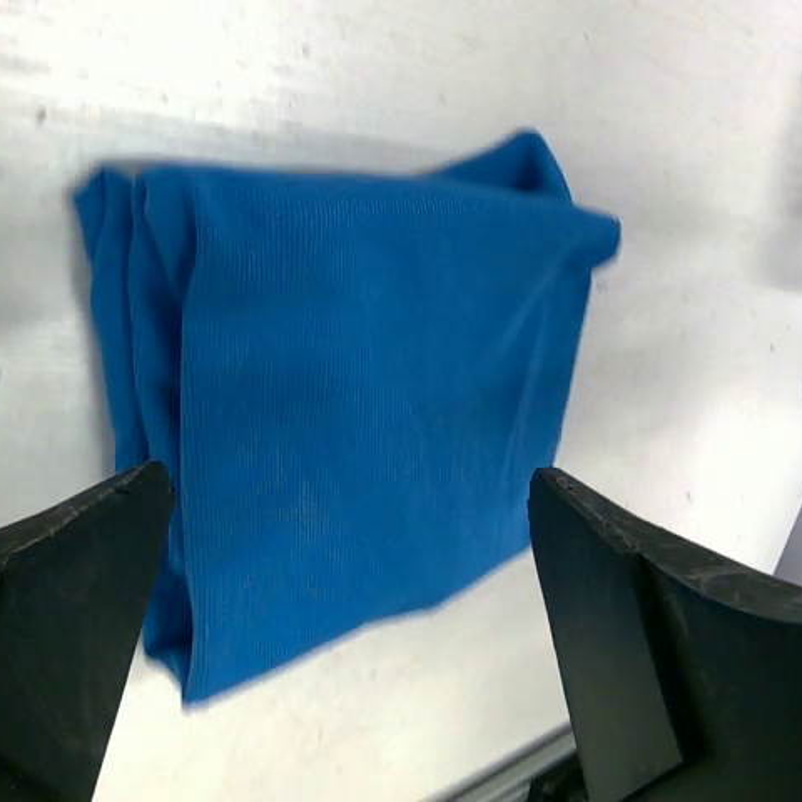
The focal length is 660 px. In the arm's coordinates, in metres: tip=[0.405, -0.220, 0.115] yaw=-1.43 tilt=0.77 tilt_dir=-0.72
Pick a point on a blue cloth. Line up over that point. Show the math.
Blue cloth: pixel (340, 351)
Where the gripper would land: (232, 398)
Gap right in the picture: about 0.036 m
Gap up in the picture: about 0.008 m
Picture right, in the arm's axes = (cos(yaw), sin(yaw)) = (cos(-1.43), sin(-1.43)) = (0.140, -0.990)
Picture up, in the arm's axes = (-sin(yaw), cos(yaw)) = (0.990, 0.140)
Move = gap right * picture right + gap up * picture up = 0.036 * (0.140, -0.990) + 0.008 * (0.990, 0.140) = (0.013, -0.035) m
New position = tip + move = (0.405, -0.220) + (0.013, -0.035) = (0.418, -0.255) m
Distance to move = sqrt(0.013^2 + (-0.035)^2) = 0.037 m
Lined up to begin with (within 0.02 m)? 0.037 >= 0.02, so no
